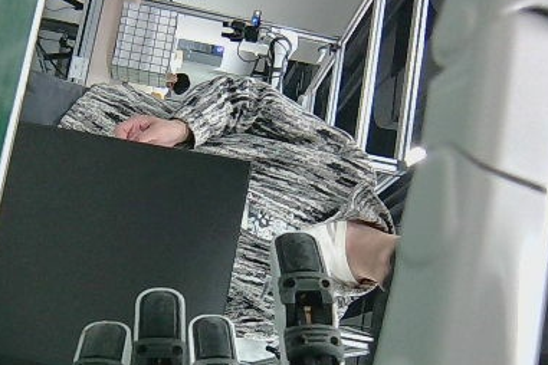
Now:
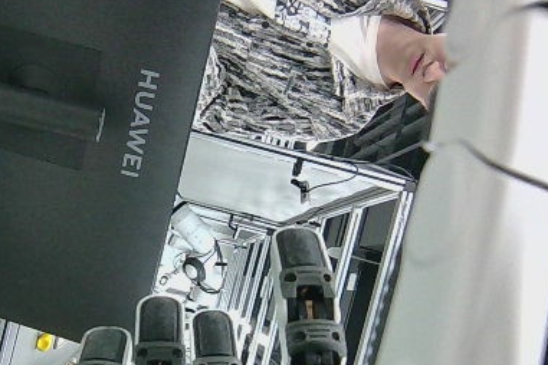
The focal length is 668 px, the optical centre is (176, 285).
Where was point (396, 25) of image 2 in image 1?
[363, 228]
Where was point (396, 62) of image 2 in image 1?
[368, 263]
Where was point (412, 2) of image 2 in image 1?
[373, 206]
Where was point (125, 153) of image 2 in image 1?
out of view
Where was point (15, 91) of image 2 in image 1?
out of view
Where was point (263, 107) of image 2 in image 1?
[239, 309]
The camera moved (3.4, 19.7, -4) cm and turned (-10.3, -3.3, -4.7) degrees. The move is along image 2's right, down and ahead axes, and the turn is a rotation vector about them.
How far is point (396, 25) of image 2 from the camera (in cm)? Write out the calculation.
Match in image 1: (363, 228)
Lens distortion: small
Without the rotation = (363, 228) rotated by (10.3, 3.3, 4.7) degrees = (421, 120)
Disparity in y = 120 - 25 = 95 px
Pixels from centre = 120 - 285 = -165 px
Depth = (focal length × move down - pixels from centre × move ahead) / disparity = (668 × 19.7 - (-165) × (-4)) / 95 = (13159.6 - 660) / 95 = 12499.6 / 95 = 131.6 cm
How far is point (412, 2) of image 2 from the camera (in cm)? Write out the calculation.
Match in image 1: (373, 206)
Lens distortion: small
Without the rotation = (373, 206) rotated by (10.3, 3.3, 4.7) degrees = (435, 97)
Disparity in y = 97 - 2 = 95 px
Pixels from centre = 97 - 285 = -188 px
Depth = (focal length × move down - pixels from centre × move ahead) / disparity = (668 × 19.7 - (-188) × (-4)) / 95 = (13159.6 - 752) / 95 = 12407.6 / 95 = 130.6 cm
